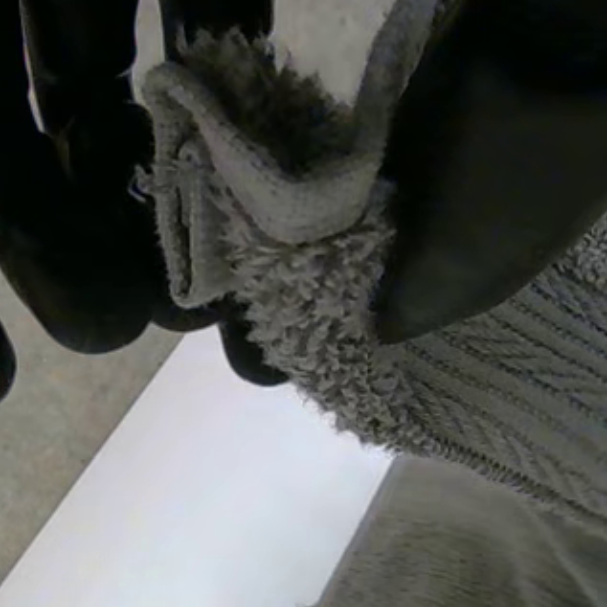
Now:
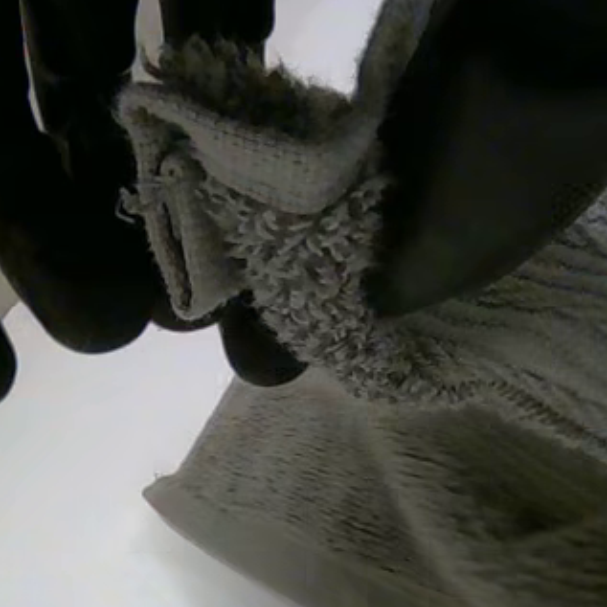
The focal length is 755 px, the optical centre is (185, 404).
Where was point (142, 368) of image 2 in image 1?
[279, 513]
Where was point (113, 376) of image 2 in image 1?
[246, 518]
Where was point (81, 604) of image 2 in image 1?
out of view
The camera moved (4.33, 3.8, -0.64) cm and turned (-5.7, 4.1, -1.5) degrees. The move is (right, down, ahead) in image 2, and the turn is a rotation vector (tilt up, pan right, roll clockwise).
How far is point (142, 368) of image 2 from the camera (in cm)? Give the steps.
Same point in image 1: (279, 513)
Lens distortion: small
Without the rotation = (279, 513) rotated by (5.7, -4.1, 1.5) degrees = (222, 438)
Shift in x = 222 − 142 = 80 px
Pixels from centre = 222 − 185 = 37 px
Depth = (focal length × move right − pixels from centre × move ahead) / shift = (755 × 4.33 − 37 × (-0.64)) / 80 = (3269.15 − (-23.68)) / 80 = 3292.83 / 80 = 41.2 cm
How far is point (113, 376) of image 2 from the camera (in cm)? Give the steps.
Same point in image 1: (246, 518)
Lens distortion: small
Without the rotation = (246, 518) rotated by (5.7, -4.1, 1.5) degrees = (189, 443)
Shift in x = 189 − 113 = 76 px
Pixels from centre = 189 − 185 = 4 px
Depth = (focal length × move right − pixels from centre × move ahead) / shift = (755 × 4.33 − 4 × (-0.64)) / 76 = (3269.15 − (-2.56)) / 76 = 3271.71 / 76 = 43.0 cm
